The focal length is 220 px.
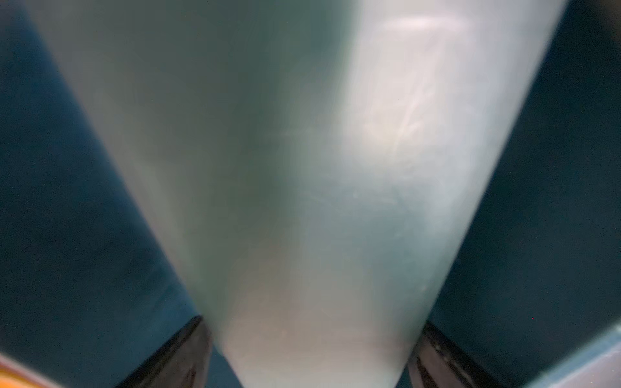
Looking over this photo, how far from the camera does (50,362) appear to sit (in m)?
0.077

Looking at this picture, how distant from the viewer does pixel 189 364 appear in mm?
79

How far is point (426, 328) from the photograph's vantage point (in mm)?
80

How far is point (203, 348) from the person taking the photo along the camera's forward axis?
8.7cm

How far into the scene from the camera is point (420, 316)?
0.262ft

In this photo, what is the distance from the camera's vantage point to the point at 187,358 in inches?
3.02

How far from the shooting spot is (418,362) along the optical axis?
8.4cm

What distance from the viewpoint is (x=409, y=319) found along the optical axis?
0.080 metres

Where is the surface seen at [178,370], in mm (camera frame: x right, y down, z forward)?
(-43, 52, 72)

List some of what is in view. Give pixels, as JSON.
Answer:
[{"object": "green case", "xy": [302, 168]}]
